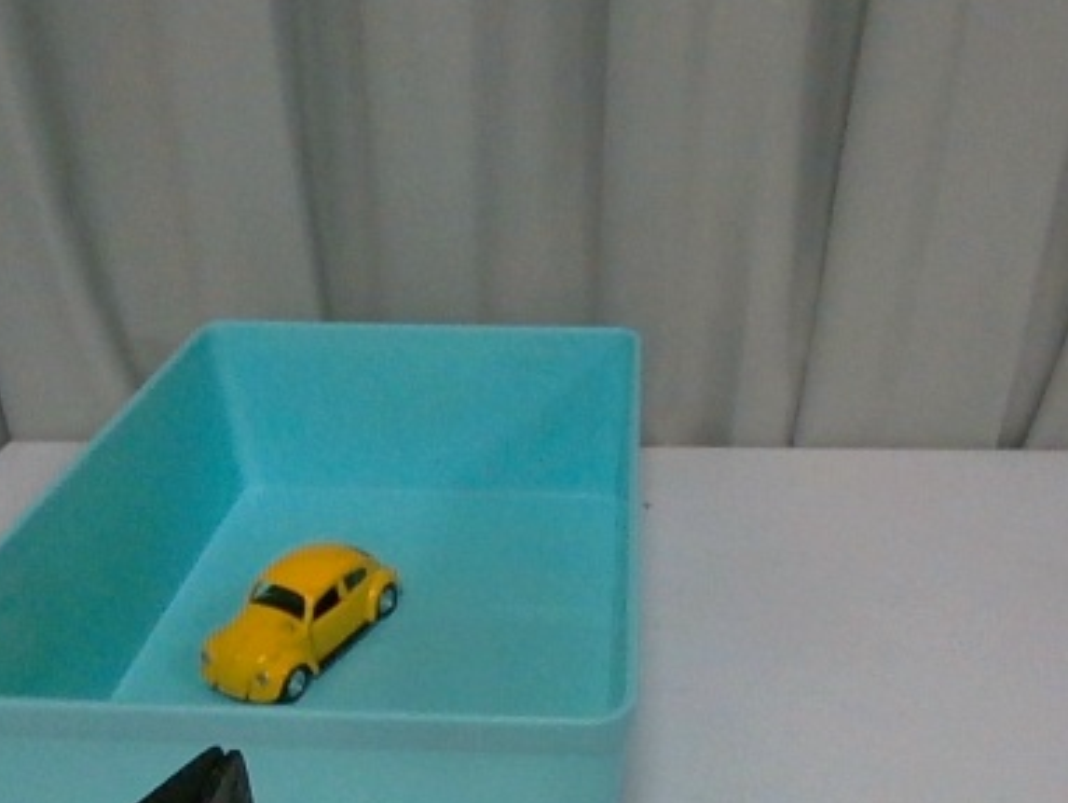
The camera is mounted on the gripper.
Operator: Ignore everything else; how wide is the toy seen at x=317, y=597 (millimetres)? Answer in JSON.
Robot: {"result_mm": 47}
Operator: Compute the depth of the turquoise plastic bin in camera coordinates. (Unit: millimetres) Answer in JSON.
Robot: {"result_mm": 617}
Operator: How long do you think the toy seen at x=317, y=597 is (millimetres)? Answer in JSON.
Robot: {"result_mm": 89}
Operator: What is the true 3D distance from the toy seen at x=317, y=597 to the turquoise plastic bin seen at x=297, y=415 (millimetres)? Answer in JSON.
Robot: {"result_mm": 164}
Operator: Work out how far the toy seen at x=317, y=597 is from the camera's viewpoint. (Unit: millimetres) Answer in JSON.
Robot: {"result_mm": 488}
